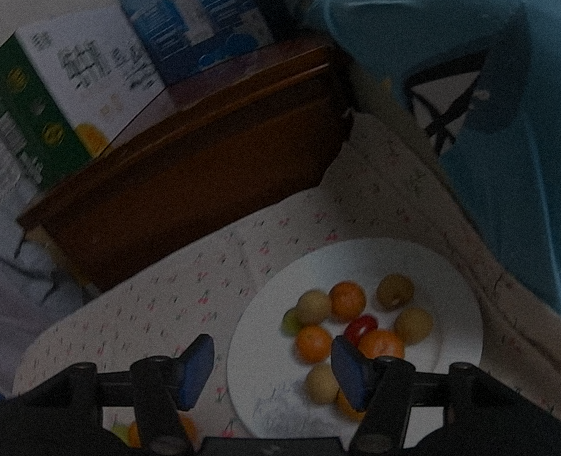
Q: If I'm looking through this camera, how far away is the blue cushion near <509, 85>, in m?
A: 0.113
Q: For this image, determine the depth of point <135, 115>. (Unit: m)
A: 0.485
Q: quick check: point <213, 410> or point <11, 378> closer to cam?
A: point <213, 410>
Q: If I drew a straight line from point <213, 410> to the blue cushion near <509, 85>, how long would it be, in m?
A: 0.298
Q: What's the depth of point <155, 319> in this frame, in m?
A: 0.365
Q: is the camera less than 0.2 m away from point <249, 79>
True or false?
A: False
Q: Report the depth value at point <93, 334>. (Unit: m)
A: 0.390
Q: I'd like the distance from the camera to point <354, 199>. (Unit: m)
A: 0.379
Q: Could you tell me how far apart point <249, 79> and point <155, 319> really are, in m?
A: 0.282
